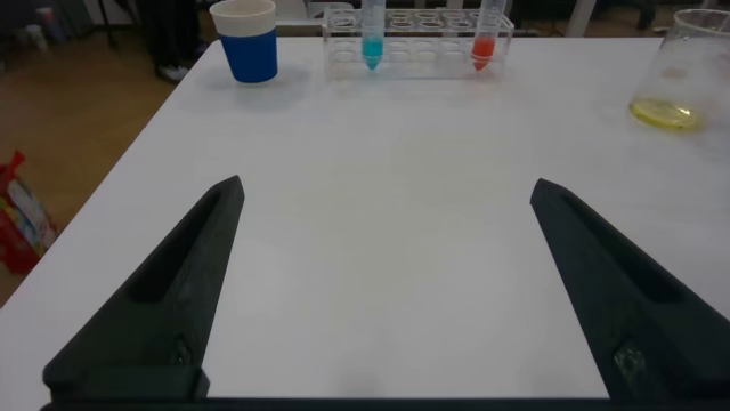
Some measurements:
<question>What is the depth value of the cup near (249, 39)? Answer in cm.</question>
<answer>43.3 cm</answer>
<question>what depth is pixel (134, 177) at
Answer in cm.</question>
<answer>34.9 cm</answer>
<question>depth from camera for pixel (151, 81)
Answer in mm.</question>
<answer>2113 mm</answer>
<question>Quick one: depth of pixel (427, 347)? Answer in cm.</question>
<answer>23.1 cm</answer>
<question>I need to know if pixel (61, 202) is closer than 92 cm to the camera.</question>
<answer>No</answer>
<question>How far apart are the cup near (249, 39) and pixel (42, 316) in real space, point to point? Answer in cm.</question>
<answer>33.9 cm</answer>
